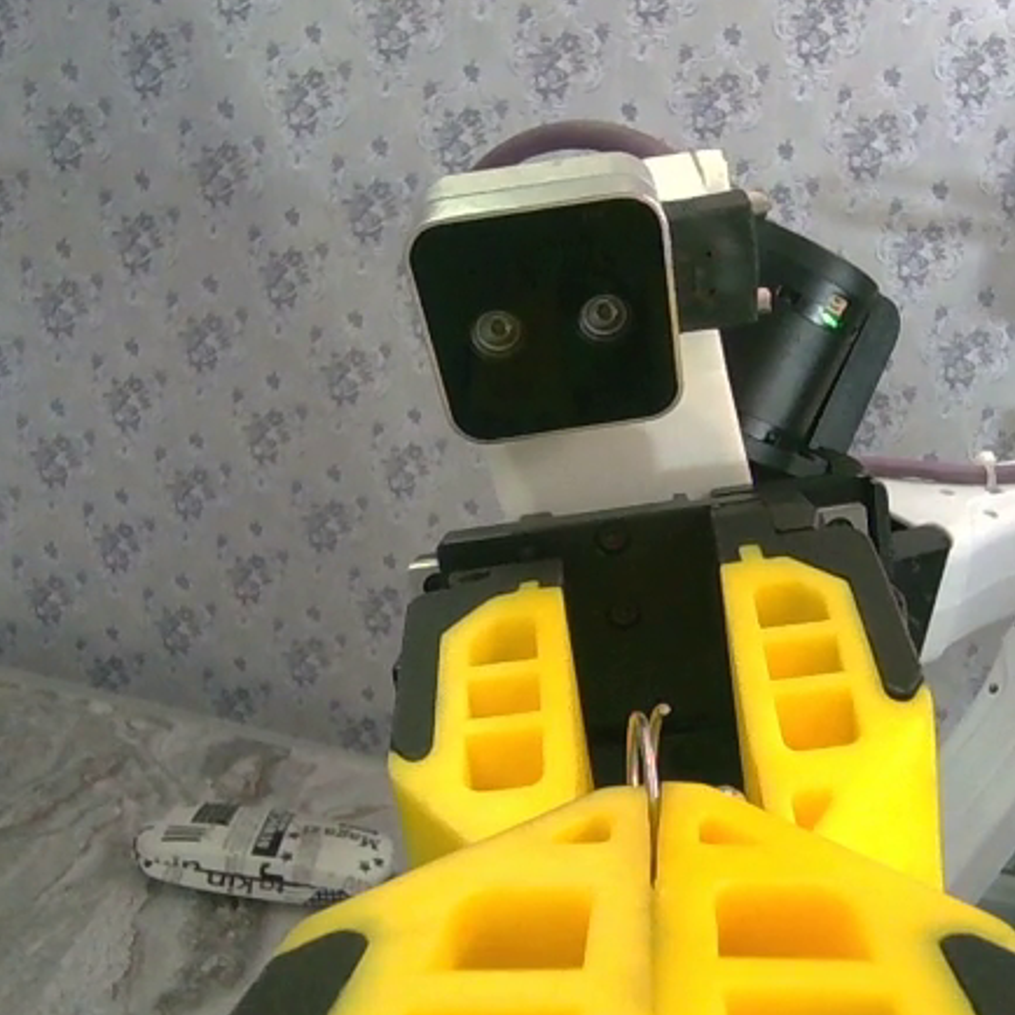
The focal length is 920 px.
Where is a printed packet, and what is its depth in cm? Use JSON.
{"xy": [265, 852], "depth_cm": 57.8}
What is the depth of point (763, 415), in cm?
24.2
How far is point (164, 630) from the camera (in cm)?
80.4
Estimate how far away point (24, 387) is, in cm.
74.2
